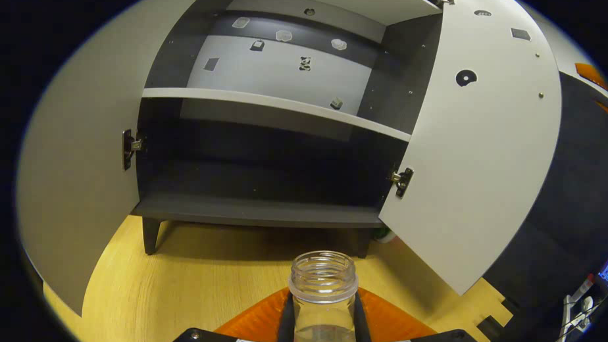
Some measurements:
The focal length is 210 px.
Q1. Looking at this photo, what's the depth of the white cabinet at (274, 101)?
A1. About 264 mm.

Q2. distance from point (254, 271) to the white cabinet at (274, 101)?
A2. About 314 mm.

Q3. Is point (254, 271) less than 700 mm out from the lens? (Y/N)
A3. Y.

Q4. Is point (227, 68) less than 340 mm from the camera? (Y/N)
A4. N.

Q5. Point (254, 139) is how far from the camera?
A5. About 505 mm.

